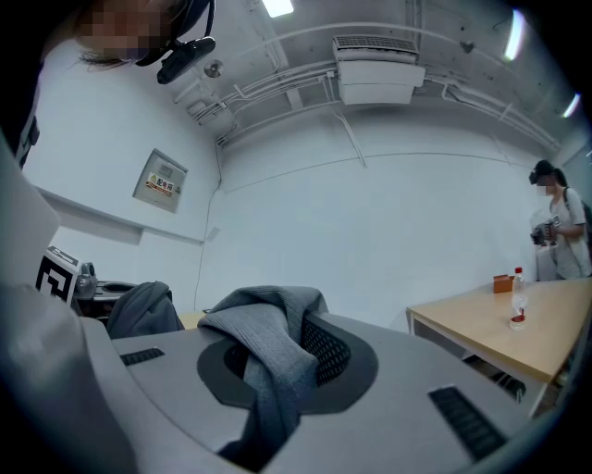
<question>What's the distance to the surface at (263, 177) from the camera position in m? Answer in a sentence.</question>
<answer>The camera is 1.52m from the surface at (263, 177).</answer>
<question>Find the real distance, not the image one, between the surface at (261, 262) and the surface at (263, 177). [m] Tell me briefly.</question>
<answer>Somewhere around 0.96m.</answer>
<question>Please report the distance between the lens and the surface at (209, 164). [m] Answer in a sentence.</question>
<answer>It's roughly 1.57m from the lens.</answer>
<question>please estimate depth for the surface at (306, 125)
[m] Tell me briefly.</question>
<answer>Depth: 1.53m.</answer>
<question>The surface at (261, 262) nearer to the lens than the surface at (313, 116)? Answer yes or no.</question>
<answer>yes</answer>
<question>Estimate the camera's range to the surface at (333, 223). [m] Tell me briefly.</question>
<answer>1.18m.</answer>
